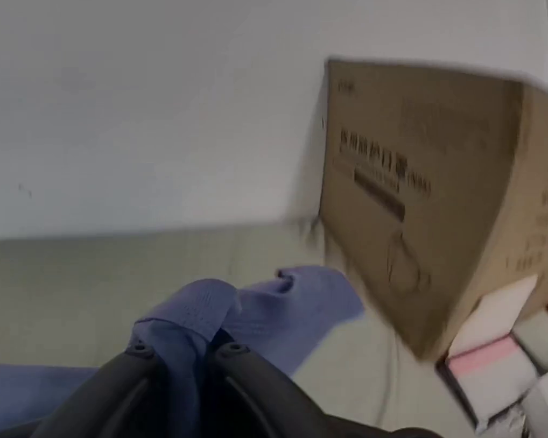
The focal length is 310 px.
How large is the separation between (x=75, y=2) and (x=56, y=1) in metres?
0.054

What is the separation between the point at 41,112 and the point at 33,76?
0.344ft

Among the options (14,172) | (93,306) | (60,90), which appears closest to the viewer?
(93,306)

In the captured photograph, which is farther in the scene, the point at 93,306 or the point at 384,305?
the point at 384,305

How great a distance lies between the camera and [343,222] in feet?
2.737

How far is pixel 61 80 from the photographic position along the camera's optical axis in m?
0.600

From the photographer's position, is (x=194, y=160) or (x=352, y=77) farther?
(x=194, y=160)

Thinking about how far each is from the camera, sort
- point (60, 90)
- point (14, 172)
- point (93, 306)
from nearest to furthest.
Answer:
1. point (93, 306)
2. point (60, 90)
3. point (14, 172)

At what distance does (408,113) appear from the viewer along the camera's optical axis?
1.723 ft

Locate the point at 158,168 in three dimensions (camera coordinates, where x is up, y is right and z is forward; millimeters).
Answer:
(142, -316, 795)

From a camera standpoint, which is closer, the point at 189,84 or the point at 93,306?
the point at 93,306

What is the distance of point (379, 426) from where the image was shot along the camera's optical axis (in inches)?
15.42

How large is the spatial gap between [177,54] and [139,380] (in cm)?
78.1

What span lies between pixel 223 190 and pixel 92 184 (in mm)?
383

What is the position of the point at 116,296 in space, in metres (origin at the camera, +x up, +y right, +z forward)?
(-0.174, -0.332, 0.583)

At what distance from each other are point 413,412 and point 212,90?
820 millimetres

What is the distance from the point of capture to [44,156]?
2.202 ft

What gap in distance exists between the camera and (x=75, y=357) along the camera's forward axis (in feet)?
1.396

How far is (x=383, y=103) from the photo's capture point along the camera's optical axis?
0.596m

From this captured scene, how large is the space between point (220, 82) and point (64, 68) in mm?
420

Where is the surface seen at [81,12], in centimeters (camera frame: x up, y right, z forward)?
(52.8, -44.4, 53.7)

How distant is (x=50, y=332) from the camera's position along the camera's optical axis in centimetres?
45.6

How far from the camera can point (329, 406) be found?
0.422 metres
